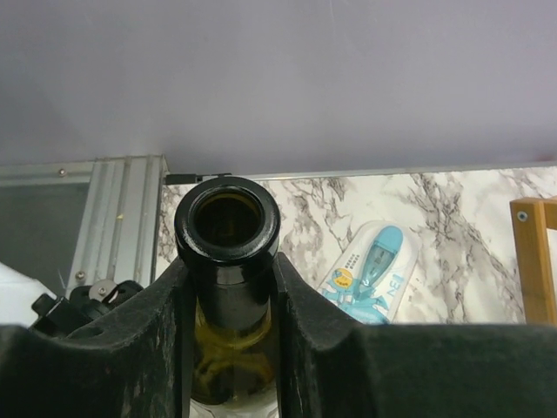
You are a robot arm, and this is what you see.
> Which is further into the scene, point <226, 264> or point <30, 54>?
point <30, 54>
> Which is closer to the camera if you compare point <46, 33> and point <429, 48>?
point <46, 33>
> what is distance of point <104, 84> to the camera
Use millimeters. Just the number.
413
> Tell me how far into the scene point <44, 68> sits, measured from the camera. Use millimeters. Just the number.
388
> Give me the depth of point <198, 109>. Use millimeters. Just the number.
456
